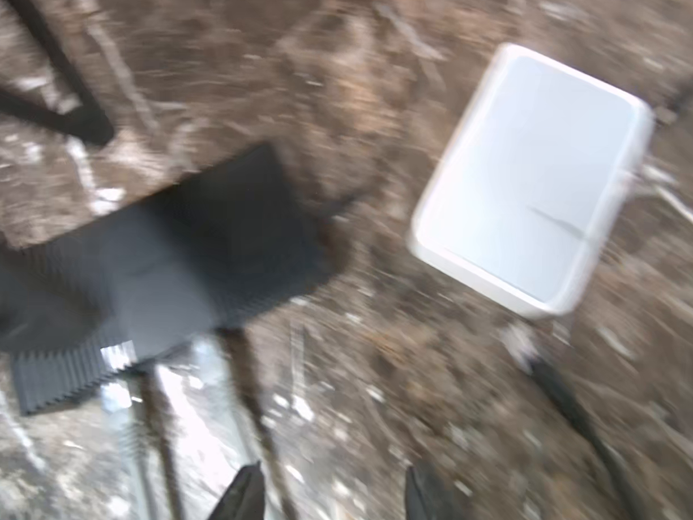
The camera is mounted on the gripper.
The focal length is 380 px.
end effector centering move for the white box at <522, 199>: right 84mm; up 36mm
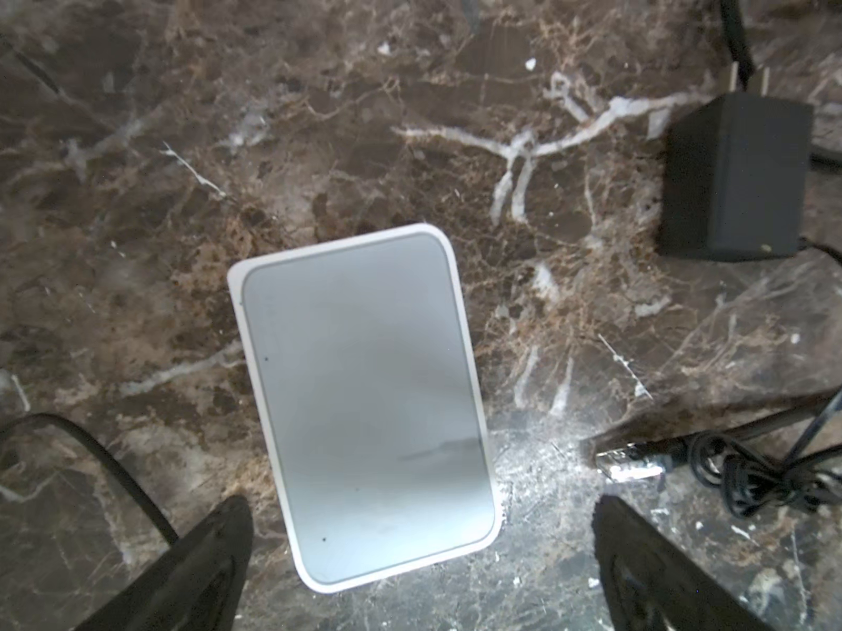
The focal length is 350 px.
end effector centering move for the black plug at <738, 145>: right 108mm; up 82mm
